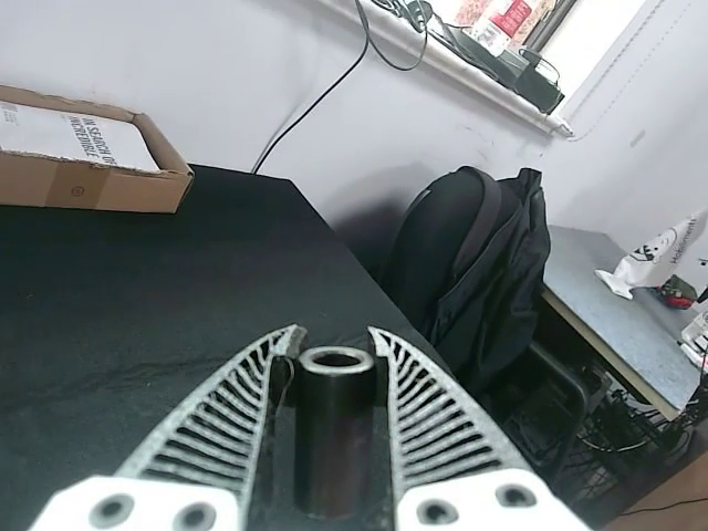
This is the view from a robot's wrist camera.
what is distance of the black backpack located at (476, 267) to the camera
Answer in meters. 0.942 m.
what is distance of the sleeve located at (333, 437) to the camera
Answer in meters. 0.118 m.
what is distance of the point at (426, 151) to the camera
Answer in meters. 0.939 m.
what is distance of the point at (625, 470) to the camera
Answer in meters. 1.351 m.
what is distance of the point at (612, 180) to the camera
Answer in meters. 1.610 m.
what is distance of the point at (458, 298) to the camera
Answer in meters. 0.950 m.
